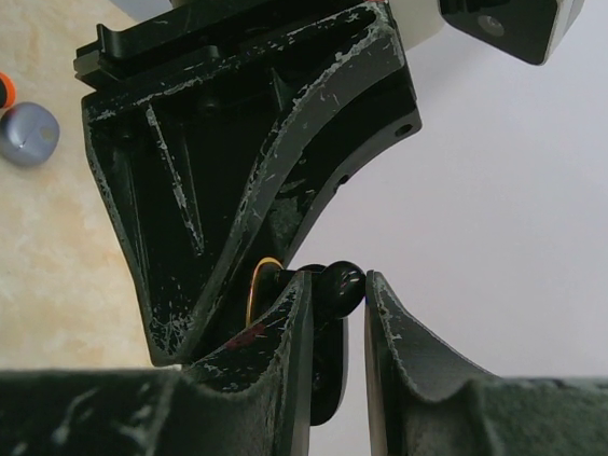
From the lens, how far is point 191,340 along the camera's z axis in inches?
5.76

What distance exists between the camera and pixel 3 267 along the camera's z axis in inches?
16.37

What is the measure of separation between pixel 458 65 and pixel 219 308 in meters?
0.644

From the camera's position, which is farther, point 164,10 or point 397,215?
point 164,10

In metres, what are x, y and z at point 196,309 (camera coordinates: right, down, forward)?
(-0.032, 0.025, 0.146)

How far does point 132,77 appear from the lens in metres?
0.149

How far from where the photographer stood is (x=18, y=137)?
17.23 inches

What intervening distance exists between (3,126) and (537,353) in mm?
605

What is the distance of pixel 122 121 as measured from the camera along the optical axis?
0.495 ft

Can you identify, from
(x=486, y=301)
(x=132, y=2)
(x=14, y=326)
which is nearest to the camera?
(x=14, y=326)

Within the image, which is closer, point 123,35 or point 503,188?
point 123,35

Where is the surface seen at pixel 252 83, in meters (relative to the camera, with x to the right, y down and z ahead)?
(-0.015, -0.044, 0.144)

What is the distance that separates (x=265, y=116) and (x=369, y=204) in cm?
54.9

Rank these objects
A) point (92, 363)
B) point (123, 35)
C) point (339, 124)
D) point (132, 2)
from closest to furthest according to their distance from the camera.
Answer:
point (123, 35)
point (339, 124)
point (92, 363)
point (132, 2)

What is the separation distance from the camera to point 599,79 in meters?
0.574

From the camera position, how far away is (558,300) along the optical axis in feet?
1.772

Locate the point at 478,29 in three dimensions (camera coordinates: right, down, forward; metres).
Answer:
(0.060, -0.069, 0.154)

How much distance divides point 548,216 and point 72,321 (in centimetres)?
54.8

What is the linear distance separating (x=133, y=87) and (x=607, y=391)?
0.484ft

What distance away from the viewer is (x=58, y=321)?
44.4 centimetres

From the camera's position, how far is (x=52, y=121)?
1.543ft

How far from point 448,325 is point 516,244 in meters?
0.137

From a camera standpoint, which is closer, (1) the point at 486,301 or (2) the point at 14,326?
(2) the point at 14,326
